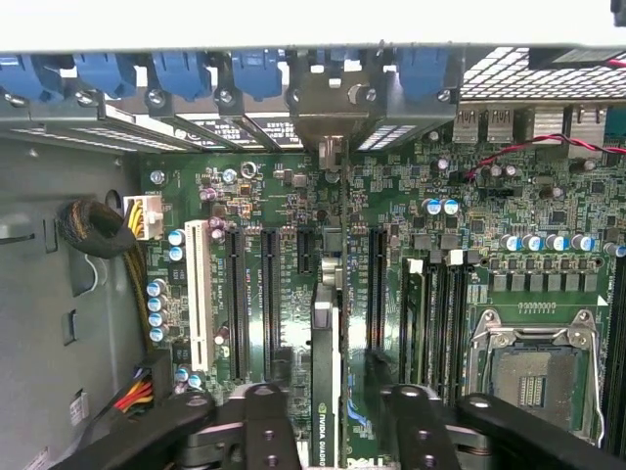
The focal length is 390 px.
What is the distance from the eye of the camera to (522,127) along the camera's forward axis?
0.638 feet

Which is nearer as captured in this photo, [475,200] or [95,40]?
[95,40]

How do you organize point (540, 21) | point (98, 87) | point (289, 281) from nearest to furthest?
point (540, 21)
point (98, 87)
point (289, 281)

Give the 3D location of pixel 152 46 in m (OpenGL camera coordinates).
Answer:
(-0.028, 0.034, -0.068)

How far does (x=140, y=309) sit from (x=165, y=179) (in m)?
0.078

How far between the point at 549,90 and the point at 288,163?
129 mm

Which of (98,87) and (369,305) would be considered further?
(369,305)

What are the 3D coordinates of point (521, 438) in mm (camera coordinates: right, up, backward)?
(47, -44, -85)

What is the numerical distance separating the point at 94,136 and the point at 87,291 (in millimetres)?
80

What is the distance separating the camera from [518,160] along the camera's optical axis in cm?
21.3

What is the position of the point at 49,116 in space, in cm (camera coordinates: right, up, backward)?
(-7.6, 3.6, -11.0)

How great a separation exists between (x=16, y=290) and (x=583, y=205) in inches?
10.93

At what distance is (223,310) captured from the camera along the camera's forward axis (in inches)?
8.98

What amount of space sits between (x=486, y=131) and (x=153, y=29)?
0.181 meters

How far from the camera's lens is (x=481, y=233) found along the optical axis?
0.722ft

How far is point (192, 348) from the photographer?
0.220m

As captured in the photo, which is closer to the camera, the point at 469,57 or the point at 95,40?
the point at 95,40

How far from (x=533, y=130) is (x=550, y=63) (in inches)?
4.54

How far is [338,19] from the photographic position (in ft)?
0.217

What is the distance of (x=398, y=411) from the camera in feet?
0.313

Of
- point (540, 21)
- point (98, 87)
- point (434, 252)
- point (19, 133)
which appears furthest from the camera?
point (434, 252)

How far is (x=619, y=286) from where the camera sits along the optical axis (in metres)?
0.220

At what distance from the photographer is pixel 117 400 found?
0.631ft
